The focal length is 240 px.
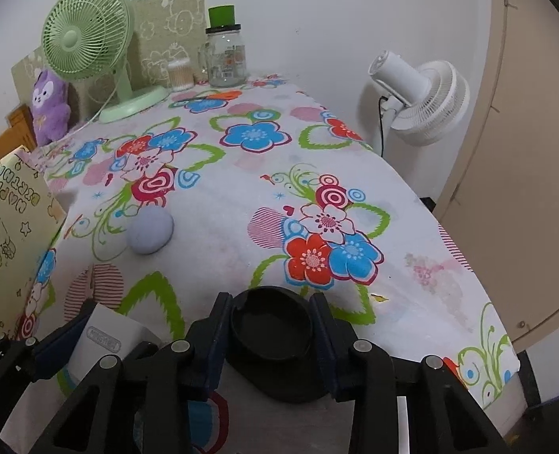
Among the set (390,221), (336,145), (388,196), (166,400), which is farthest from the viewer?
(336,145)

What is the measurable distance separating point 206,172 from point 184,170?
0.026 m

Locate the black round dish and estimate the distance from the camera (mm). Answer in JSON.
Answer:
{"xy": [273, 334], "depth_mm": 108}

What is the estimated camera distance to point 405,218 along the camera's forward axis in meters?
0.179

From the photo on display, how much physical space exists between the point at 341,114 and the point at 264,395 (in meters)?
0.783

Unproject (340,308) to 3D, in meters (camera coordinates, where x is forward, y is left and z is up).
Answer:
(0.129, -0.034, -0.046)

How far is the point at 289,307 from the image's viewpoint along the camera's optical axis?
11.6cm

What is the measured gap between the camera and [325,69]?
23.09 inches

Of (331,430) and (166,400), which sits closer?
(166,400)

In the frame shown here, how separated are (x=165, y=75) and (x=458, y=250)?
68.2 cm

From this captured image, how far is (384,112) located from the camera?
22.18 inches

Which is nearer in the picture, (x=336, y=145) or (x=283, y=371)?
(x=283, y=371)

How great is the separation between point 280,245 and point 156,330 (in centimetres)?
9.5

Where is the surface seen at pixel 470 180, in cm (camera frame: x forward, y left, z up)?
(86.7, -89.2, 22.9)

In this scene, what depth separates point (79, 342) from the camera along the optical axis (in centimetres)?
8.5

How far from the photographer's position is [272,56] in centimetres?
53.2

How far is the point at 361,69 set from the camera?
60.2 cm

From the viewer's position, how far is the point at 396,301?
131mm
